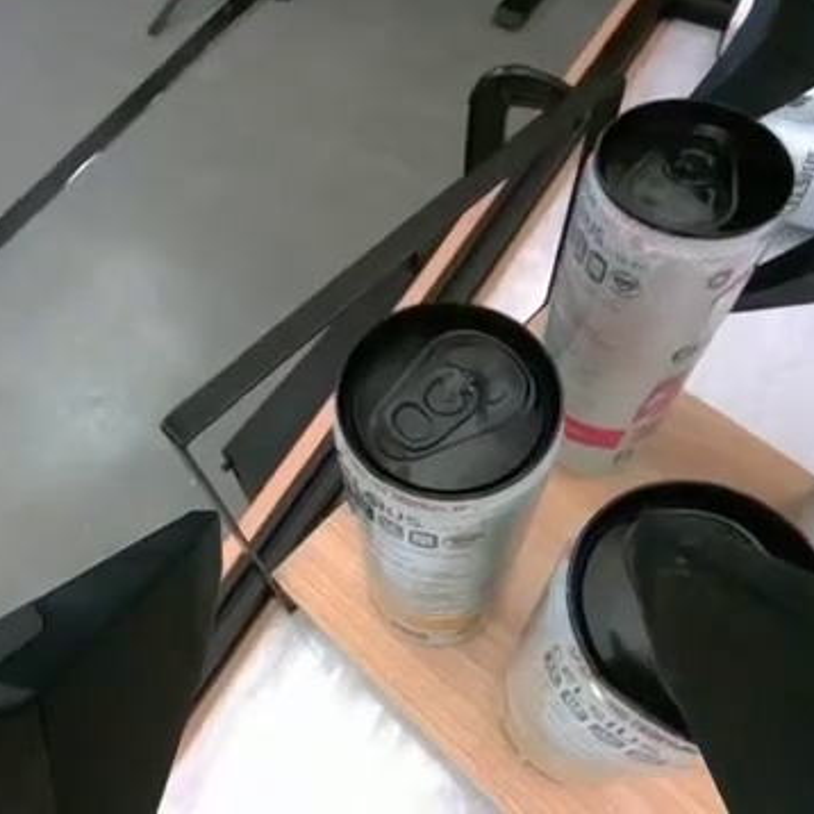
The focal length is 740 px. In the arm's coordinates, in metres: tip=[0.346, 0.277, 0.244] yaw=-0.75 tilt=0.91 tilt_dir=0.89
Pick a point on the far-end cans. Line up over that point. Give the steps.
Far-end cans: pixel (451, 460)
Where the gripper would land: (427, 737)
Gap right in the image ≈ 0.008 m
Gap up in the image ≈ 0.038 m
Image right, in the arm's axes = (cos(yaw), sin(yaw)) = (cos(-0.75), sin(-0.75)) = (0.732, -0.682)
Image up, in the arm's axes = (-sin(yaw), cos(yaw)) = (0.682, 0.732)
Move = gap right × image right + gap up × image up = 0.008 × (0.732, -0.682) + 0.038 × (0.682, 0.732) = (0.032, 0.022) m
Target = tip + move = (0.346, 0.277) + (0.032, 0.022) = (0.378, 0.299) m
Length of the move = √(0.032² + 0.022²) = 0.039 m
Lined up already (within 0.02 m)? 0.039 ≥ 0.02, so no
